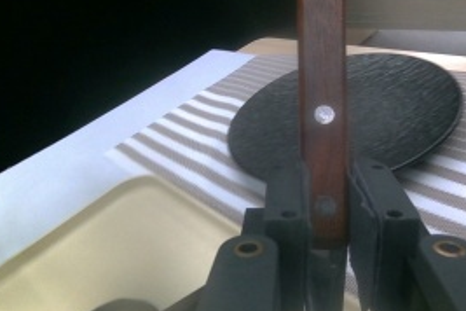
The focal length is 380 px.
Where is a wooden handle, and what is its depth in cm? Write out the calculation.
Location: (320, 6)
Endpoints: (301, 102), (344, 101)
Size in the image = √((344 − 301)² + (102 − 101)²) = 43 px
Real size ≈ 1.0 cm
Depth = focal length × real size ÷ size in the image = 380 × 1.0 ÷ 43 = 8.8 cm
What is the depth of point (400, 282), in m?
0.075
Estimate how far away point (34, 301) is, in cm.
27.4
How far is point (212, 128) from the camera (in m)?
0.412
